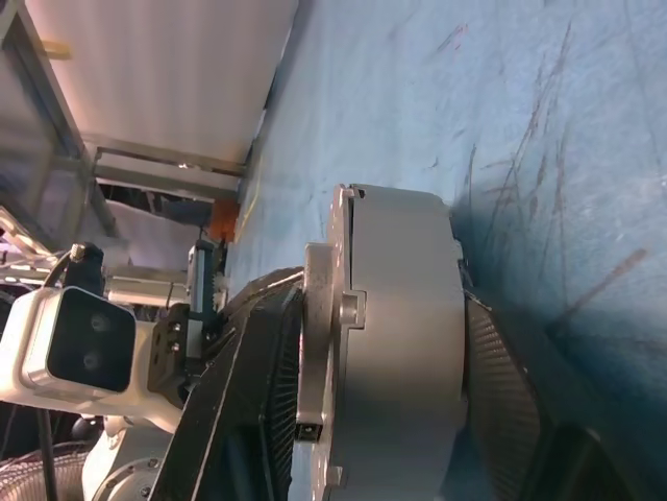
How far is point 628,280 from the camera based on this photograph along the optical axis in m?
0.085

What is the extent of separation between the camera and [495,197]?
0.419 ft

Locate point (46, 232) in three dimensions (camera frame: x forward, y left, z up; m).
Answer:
(0.894, 0.618, 0.045)

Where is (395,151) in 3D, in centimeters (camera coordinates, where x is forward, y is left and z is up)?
(20.8, -3.4, 5.1)

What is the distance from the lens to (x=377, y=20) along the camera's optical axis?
26.2 cm

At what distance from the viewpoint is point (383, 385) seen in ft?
0.280

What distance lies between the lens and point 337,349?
88 millimetres

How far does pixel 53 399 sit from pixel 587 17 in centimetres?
23.7

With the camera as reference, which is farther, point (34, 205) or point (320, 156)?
point (34, 205)

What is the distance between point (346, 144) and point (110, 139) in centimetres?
89.9

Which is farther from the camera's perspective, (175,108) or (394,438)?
(175,108)

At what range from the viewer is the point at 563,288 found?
9.8 cm

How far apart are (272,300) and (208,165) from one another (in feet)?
3.399

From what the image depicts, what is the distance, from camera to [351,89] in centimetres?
29.5

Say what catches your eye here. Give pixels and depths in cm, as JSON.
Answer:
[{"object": "motor housing", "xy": [406, 343], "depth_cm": 8.6}]

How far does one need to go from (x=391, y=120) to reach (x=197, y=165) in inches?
36.41

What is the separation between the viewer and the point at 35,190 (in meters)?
0.833

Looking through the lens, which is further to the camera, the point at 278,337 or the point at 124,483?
the point at 124,483
